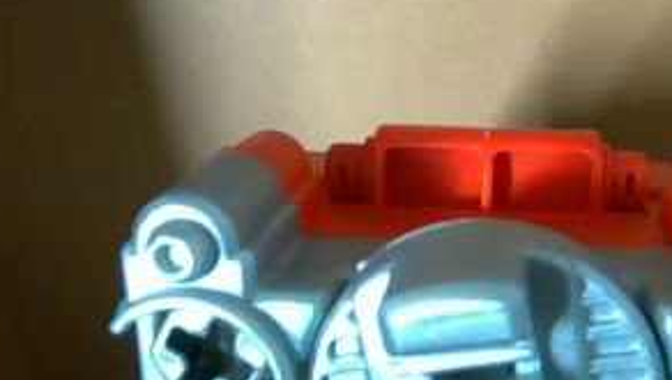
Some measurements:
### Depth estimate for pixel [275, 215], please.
approximately 7.7 cm

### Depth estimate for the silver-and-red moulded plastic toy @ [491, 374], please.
approximately 6.5 cm

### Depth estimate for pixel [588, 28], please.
approximately 16.3 cm

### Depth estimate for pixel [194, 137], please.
approximately 18.0 cm

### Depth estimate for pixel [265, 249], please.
approximately 7.2 cm

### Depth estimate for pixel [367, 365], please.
approximately 6.7 cm

